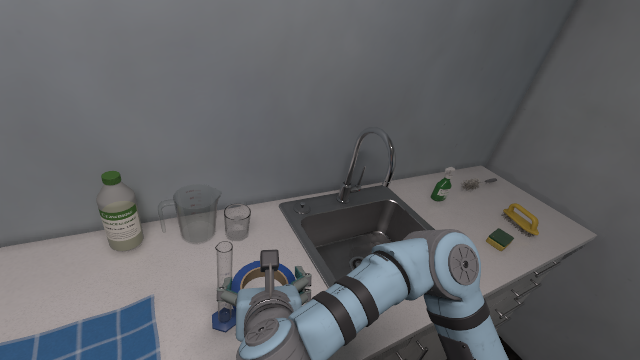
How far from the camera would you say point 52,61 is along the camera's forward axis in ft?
2.002

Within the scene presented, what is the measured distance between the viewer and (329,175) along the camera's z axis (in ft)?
3.902

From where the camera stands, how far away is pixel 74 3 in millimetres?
579

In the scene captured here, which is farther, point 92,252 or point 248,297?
point 92,252

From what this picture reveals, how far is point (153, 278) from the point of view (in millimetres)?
762

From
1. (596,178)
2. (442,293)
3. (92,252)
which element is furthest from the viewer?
(596,178)

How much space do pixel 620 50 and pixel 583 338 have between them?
4.463ft

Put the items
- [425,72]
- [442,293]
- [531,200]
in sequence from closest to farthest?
[442,293] < [425,72] < [531,200]

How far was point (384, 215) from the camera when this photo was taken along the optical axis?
1301 millimetres

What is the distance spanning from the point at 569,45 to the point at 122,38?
1786mm

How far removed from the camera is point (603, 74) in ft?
4.190

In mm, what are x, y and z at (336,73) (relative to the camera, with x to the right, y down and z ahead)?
(53, -344, 944)

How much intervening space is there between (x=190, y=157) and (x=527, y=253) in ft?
4.140

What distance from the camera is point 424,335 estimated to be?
100.5 cm

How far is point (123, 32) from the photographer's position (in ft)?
2.094

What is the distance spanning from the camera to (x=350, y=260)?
3.812 feet

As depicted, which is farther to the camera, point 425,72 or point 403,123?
point 403,123

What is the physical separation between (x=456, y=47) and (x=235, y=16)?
0.849m

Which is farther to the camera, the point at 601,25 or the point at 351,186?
the point at 601,25

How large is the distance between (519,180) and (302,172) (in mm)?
1290

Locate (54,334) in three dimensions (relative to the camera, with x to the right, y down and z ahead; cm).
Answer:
(-55.9, 32.5, 61.4)

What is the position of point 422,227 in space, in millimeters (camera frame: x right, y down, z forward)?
(404, 187, 1150)

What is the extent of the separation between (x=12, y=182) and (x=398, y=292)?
90.6 centimetres
